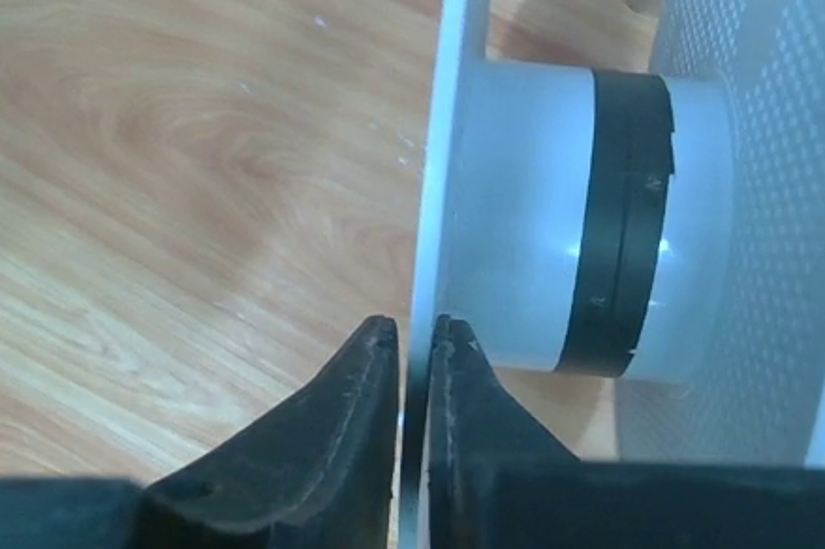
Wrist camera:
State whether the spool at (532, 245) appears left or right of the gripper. right
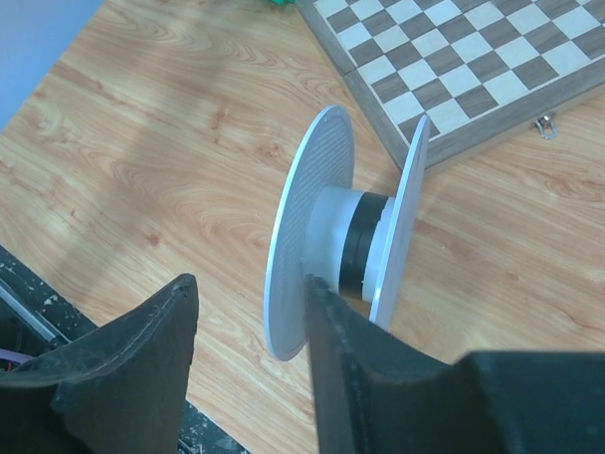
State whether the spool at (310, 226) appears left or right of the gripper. right
